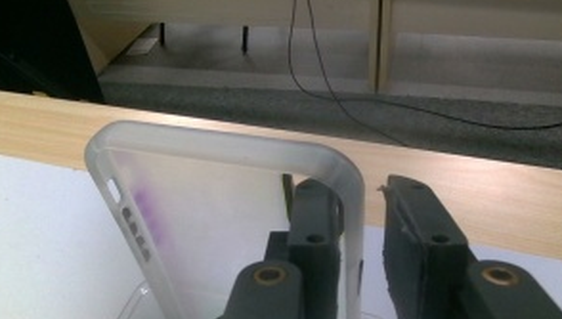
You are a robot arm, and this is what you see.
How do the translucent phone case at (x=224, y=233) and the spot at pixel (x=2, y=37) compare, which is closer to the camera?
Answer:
The translucent phone case at (x=224, y=233).
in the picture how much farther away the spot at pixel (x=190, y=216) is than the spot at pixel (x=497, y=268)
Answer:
Approximately 1.6 inches.
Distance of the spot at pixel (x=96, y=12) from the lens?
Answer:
Approximately 63.5 inches.
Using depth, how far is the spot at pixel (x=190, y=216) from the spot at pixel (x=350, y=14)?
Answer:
Approximately 52.2 inches.
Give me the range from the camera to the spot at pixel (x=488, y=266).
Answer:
Approximately 2.7 inches.
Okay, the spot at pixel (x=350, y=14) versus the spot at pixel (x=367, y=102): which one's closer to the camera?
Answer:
The spot at pixel (x=350, y=14).
